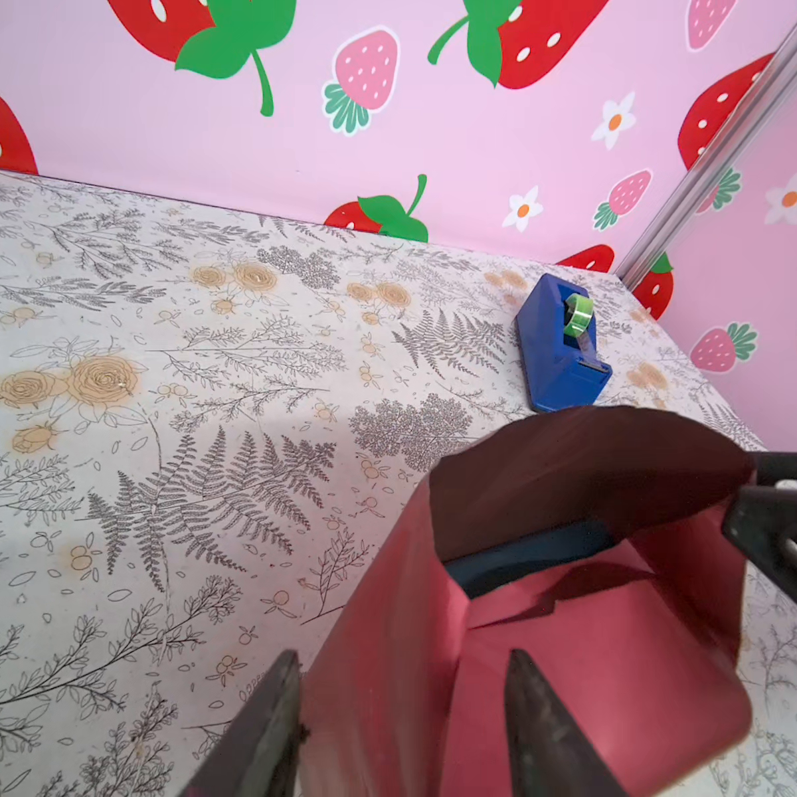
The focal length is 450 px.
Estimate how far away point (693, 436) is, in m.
0.148
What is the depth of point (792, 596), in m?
0.122
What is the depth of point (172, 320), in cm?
36.4
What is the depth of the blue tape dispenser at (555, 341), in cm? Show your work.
Real size ≈ 7.7 cm
Edges: (521, 348), (595, 333)
Size in pixels = sqrt((595 - 521)^2 + (348 - 333)^2) = 76 px
Depth = focal length * real size / size in pixels = 450 * 7.7 / 76 = 45.6 cm
